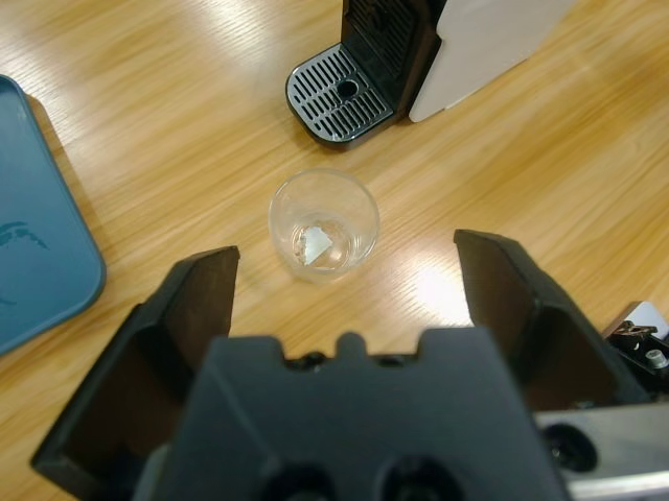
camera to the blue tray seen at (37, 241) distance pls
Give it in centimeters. About 25.2 centimeters.
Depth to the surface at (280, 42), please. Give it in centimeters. About 30.4 centimeters.
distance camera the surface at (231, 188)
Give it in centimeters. About 27.9 centimeters.
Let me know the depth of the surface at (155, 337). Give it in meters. About 0.074 meters.
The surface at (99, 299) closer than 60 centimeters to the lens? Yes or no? Yes.
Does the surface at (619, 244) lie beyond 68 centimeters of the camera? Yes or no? No.
